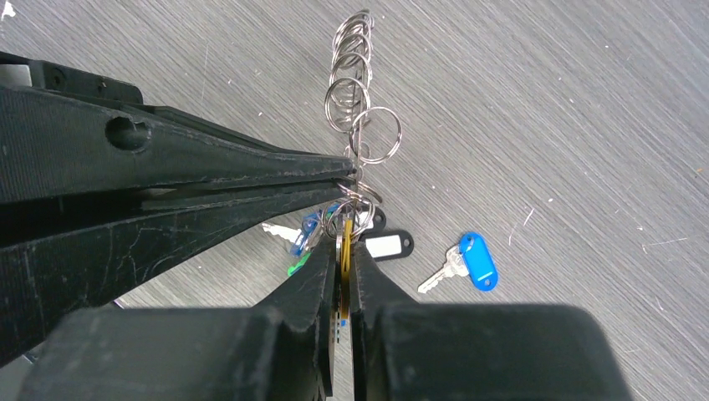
fingertips—the blue tag near (473, 248) distance?
Options: 171 mm | 299 mm | 522 mm
-> 171 mm
